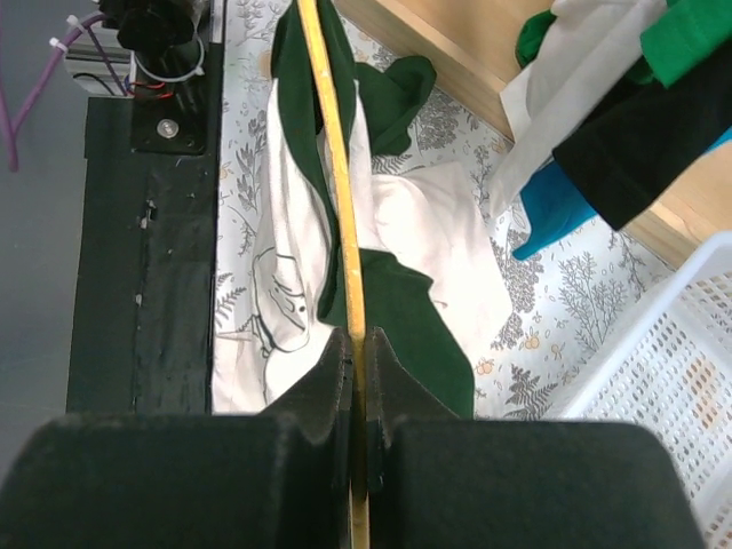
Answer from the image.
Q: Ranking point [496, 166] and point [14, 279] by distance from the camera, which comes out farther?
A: Point [496, 166]
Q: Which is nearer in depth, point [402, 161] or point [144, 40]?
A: Point [144, 40]
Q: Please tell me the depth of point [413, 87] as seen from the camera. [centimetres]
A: 47.4 centimeters
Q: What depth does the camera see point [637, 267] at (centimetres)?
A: 50.8 centimeters
